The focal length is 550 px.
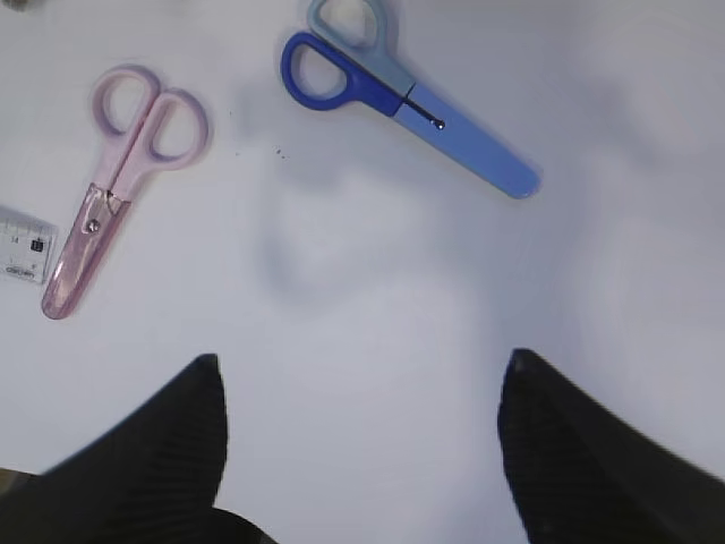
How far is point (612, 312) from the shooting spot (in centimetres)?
25.3

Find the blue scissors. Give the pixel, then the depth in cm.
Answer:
[408,102], 23.6 cm

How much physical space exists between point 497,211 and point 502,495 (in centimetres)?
13.9

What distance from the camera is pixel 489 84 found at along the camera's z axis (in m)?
0.239

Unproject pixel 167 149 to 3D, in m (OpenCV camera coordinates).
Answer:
(-0.089, -0.046, 0.252)

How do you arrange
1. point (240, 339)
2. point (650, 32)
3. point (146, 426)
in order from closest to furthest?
point (146, 426), point (650, 32), point (240, 339)

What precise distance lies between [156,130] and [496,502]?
9.34 inches

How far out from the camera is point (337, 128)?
9.69 inches

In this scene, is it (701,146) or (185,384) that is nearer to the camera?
(185,384)

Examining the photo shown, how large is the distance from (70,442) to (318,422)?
12.6cm

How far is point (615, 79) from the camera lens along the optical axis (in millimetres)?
235

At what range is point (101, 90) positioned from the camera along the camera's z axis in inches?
9.74

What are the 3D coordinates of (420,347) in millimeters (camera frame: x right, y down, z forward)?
(26, 45, 262)

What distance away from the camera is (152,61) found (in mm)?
246

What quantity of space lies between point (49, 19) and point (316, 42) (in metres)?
0.119

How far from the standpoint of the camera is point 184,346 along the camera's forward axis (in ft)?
0.882

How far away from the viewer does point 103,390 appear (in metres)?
0.275

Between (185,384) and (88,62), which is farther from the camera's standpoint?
(88,62)
